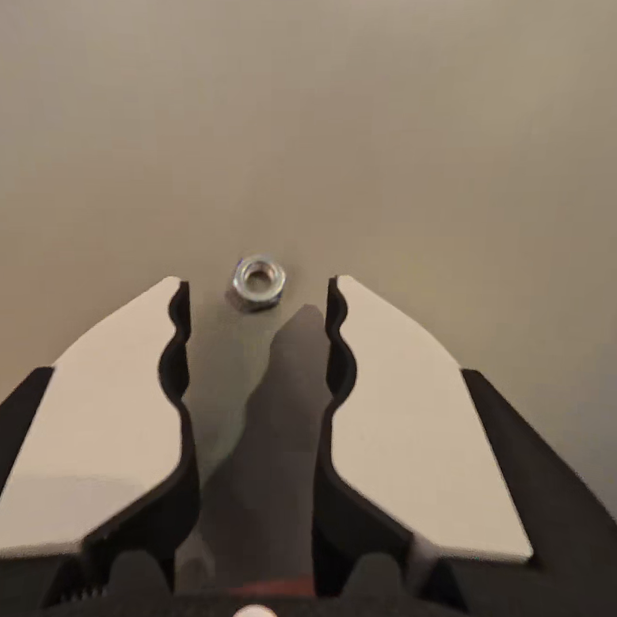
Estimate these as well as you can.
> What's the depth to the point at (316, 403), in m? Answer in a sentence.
The point at (316, 403) is at a depth of 0.150 m.
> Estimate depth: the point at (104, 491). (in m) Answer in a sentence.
The point at (104, 491) lies at roughly 0.065 m from the camera.
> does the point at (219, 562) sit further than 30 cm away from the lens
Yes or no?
No.
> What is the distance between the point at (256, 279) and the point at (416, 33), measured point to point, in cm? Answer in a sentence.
The estimated distance from the point at (416, 33) to the point at (256, 279) is 12.5 cm.
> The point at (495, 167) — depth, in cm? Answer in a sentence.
The depth of the point at (495, 167) is 18.4 cm.
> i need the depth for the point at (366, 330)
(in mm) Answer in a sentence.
The range from the camera to the point at (366, 330) is 105 mm.
